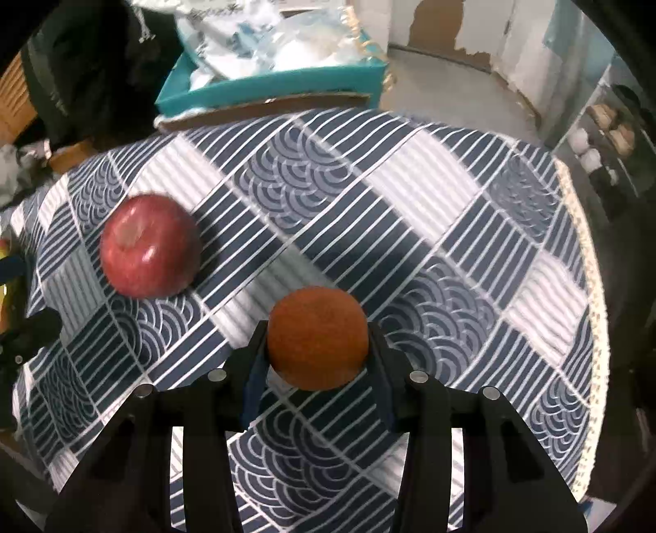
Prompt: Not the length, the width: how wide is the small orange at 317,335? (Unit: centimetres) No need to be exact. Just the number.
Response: 4

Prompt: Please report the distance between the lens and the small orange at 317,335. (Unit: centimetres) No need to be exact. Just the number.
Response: 9

